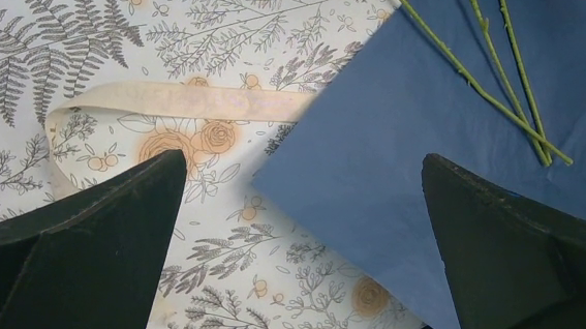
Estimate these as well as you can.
How much distance separates the camera from the stem at (545, 154)? Report lengths in millimetres.
Answer: 455 millimetres
How much distance separates the camera from the blue paper at (342, 175)? Report lengths in millimetres.
Answer: 348 millimetres
Before grasping the stem at (545, 154), does the gripper need to go left?
Answer: no
How far across, left or right, is the blue paper at (342, 175) from the jaws? Report lengths in millimetres.
Answer: 32 millimetres to the right
